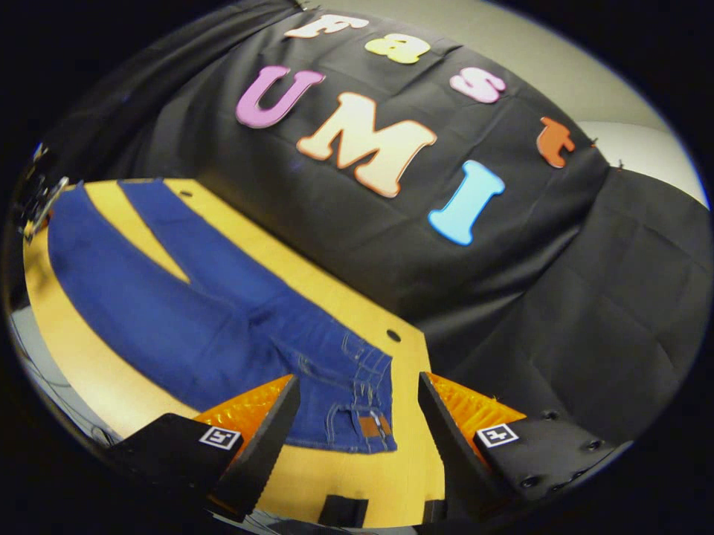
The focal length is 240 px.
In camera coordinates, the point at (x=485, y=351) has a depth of 78 centimetres.
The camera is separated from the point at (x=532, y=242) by 71 centimetres.
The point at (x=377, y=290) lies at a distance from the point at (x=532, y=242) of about 63 centimetres.
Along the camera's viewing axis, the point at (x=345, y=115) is 61 centimetres out.
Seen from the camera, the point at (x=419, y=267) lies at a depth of 76 centimetres.
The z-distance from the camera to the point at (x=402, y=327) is 77 centimetres.
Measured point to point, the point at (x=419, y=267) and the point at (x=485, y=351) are 48 centimetres apart.
